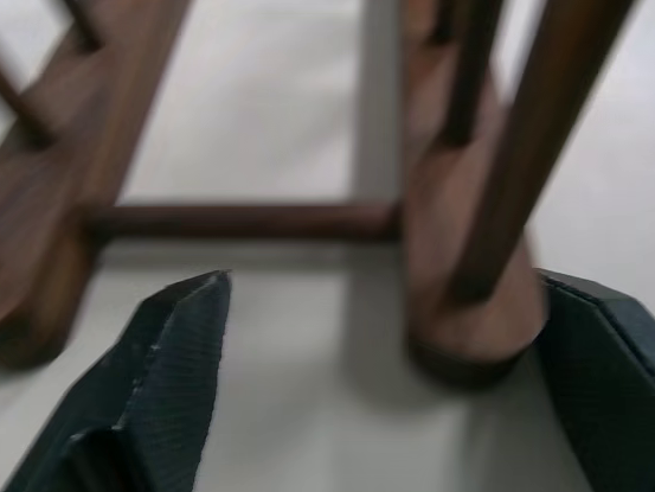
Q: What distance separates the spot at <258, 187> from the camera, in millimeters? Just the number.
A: 120
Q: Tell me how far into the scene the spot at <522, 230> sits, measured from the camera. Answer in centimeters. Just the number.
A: 6.7
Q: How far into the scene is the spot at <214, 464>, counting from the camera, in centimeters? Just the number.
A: 8.4
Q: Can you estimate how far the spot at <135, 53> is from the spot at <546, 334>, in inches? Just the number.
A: 5.1
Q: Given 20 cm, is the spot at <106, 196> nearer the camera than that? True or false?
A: true
